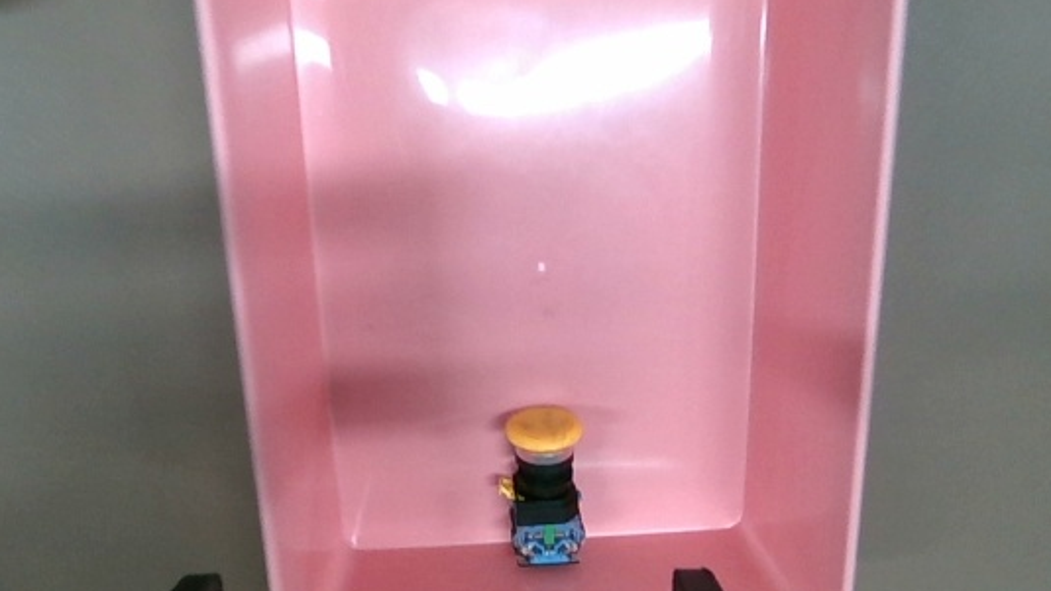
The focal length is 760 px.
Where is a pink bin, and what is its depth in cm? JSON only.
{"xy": [554, 103], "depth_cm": 35.6}
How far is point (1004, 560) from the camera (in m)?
0.44
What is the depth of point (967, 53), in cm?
35.5
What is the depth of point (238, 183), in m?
0.28
